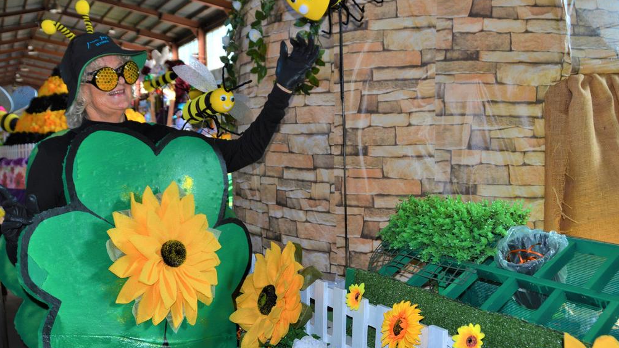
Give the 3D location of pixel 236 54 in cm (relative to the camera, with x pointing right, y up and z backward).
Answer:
(-44, 73, -351)

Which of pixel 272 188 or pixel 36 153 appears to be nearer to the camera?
pixel 36 153

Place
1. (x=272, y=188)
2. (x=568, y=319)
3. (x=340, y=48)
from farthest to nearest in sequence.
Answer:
1. (x=272, y=188)
2. (x=340, y=48)
3. (x=568, y=319)

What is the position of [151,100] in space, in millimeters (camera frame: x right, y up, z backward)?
(-2369, 1101, -8650)

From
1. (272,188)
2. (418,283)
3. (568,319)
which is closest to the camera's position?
(568,319)

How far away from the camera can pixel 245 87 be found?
342 cm

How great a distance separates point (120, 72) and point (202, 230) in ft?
2.13

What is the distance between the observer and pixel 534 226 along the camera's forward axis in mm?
2669

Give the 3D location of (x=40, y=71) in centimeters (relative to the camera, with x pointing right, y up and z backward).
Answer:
(-1222, 465, -2605)

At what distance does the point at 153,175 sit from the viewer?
160 cm

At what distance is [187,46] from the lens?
17.9 m

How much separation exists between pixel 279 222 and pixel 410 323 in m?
1.81

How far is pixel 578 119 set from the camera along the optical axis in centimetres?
260

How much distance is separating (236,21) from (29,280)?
2.36m

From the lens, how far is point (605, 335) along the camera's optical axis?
1025mm

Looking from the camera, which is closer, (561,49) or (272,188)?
(561,49)

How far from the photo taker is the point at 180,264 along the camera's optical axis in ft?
4.62

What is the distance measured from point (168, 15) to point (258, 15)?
1346cm

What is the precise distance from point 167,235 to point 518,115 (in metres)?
1.84

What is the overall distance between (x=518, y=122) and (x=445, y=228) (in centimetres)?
129

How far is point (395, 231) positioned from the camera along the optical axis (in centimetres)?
173

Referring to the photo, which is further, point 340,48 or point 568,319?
point 340,48

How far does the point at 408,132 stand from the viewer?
2.70 meters
